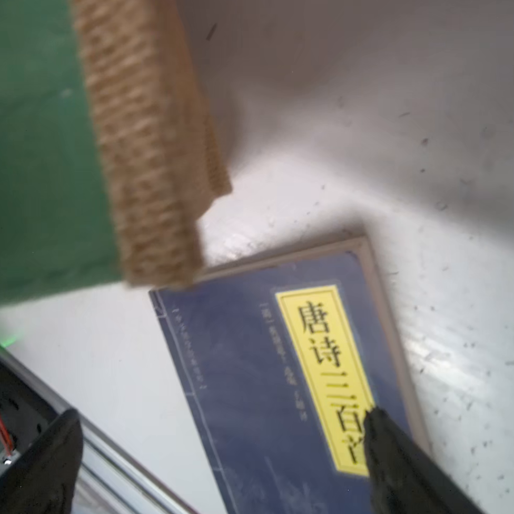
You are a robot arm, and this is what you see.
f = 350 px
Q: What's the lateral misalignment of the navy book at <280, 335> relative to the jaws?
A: 27 mm right
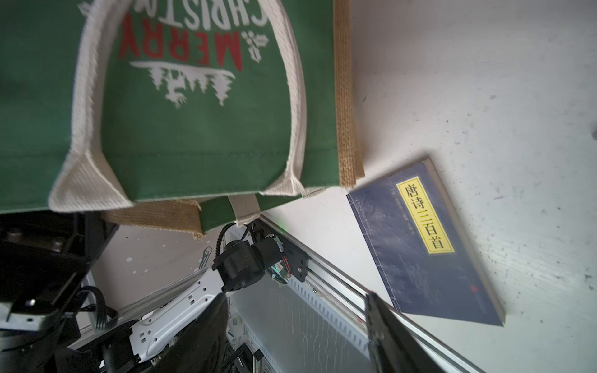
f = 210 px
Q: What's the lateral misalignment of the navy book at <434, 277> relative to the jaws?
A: 177 mm right
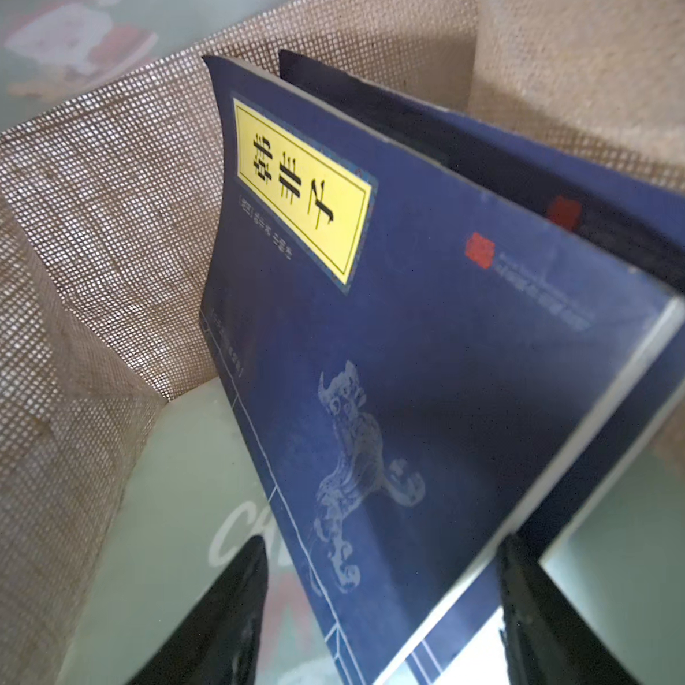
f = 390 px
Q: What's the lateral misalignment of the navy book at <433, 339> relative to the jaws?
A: 13 mm right
